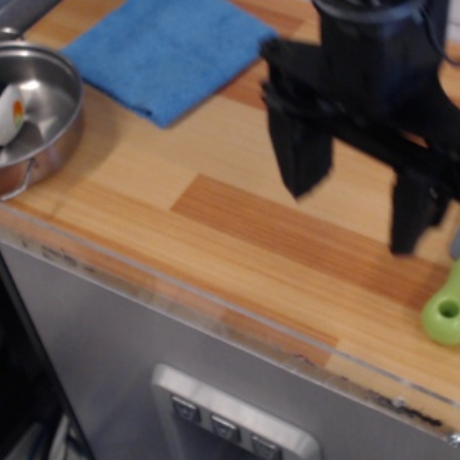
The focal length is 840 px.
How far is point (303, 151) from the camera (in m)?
0.355
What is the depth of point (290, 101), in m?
0.339
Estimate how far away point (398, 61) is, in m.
0.300
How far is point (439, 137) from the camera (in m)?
0.295
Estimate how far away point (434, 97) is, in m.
0.312
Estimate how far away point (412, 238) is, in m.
0.327
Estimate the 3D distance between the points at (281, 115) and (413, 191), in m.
0.065
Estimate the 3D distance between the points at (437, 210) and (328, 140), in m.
0.058
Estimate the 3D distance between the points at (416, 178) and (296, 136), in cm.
6.3
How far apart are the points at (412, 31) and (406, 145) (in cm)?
4.6
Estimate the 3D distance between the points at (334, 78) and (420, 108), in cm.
3.3
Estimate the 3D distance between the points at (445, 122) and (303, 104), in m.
0.065
